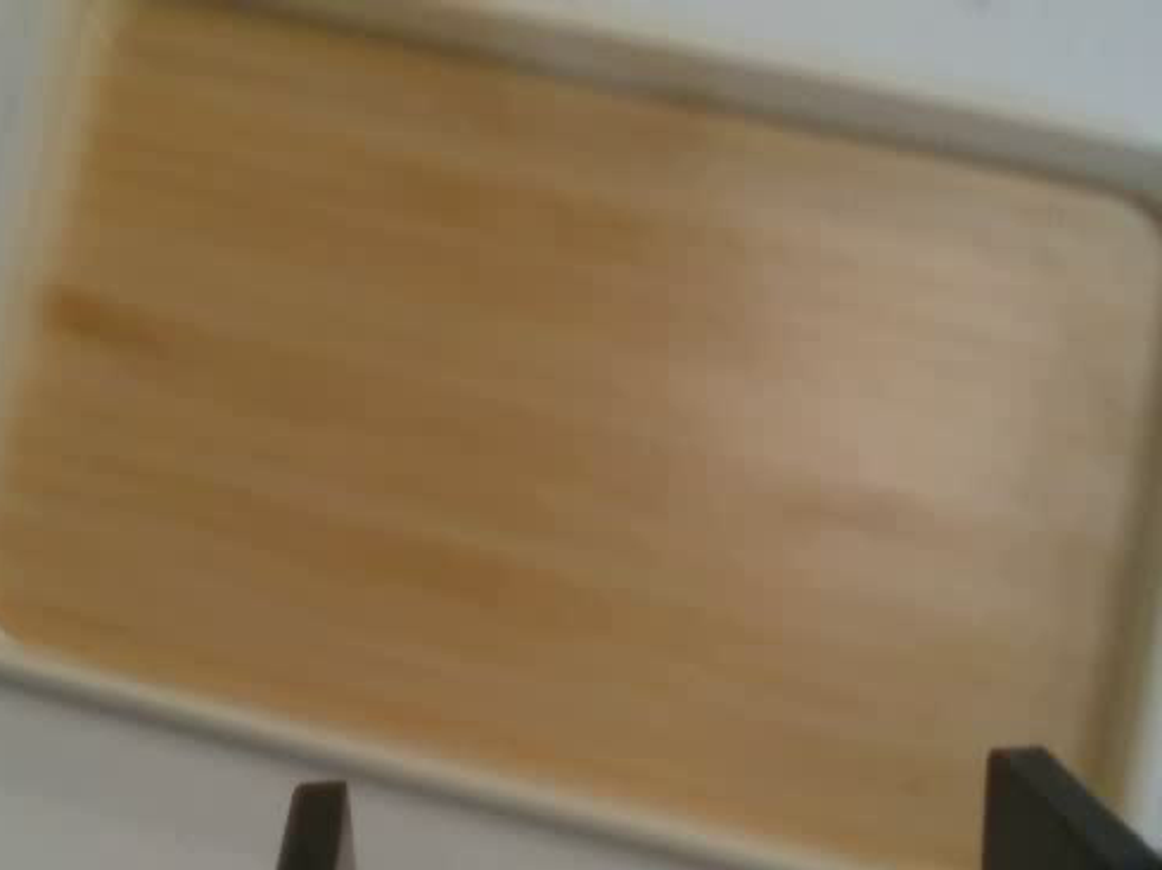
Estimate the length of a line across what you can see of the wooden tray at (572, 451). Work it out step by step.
Real size ≈ 28.4 cm
Edges: (34, 302), (1116, 579)
Size in pixels = sqrt((1116 - 34)^2 + (579 - 302)^2) = 1117 px
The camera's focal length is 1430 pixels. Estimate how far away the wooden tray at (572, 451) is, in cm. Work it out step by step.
Distance from the camera = focal length * real size / size in pixels = 1430 * 28.4 / 1117 = 36.4 cm
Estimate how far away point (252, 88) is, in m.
0.387
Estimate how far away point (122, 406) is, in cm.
37.9
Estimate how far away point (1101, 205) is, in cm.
36.3
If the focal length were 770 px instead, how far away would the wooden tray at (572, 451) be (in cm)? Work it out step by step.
Distance from the camera = focal length * real size / size in pixels = 770 * 28.4 / 1117 = 19.6 cm
